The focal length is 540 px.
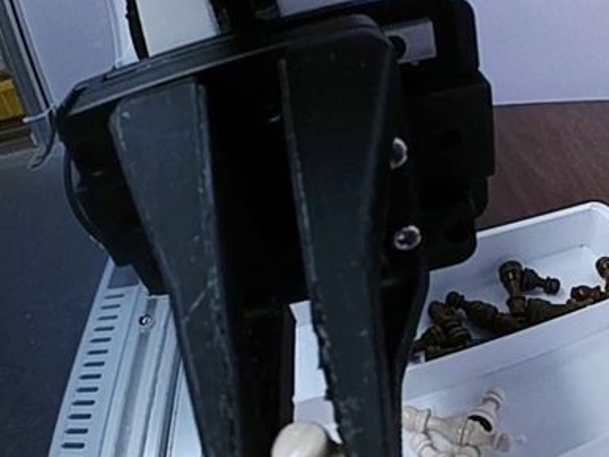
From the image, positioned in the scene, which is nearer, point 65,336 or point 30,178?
point 65,336

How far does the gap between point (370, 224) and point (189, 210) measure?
0.028 metres

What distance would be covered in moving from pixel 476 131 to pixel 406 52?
0.083 ft

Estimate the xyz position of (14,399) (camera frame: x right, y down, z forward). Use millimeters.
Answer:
(-215, 122, 341)

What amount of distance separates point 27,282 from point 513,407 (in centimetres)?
40.9

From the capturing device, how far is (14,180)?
59.5cm

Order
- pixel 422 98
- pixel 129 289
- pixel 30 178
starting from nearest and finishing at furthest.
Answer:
pixel 422 98 → pixel 129 289 → pixel 30 178

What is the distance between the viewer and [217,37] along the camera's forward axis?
12.1 cm

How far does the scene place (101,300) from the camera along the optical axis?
1.342 ft

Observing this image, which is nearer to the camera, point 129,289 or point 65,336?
point 65,336

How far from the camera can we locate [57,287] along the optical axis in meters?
0.429

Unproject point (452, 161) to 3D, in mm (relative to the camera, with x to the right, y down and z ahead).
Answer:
(36, -17, 128)

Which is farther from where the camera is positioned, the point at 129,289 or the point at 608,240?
the point at 129,289

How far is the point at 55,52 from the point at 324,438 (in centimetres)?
65.5

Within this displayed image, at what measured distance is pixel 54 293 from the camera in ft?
1.389

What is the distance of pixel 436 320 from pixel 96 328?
9.89 inches

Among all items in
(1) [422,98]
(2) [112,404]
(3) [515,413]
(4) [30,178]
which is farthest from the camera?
(4) [30,178]

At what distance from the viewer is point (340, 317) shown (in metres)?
0.072

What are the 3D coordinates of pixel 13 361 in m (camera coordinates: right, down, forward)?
(-0.231, 0.101, 0.369)

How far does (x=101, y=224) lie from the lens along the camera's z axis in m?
0.128

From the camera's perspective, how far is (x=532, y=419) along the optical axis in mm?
274

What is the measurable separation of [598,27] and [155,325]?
59.0 cm

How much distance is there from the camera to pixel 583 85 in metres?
0.600
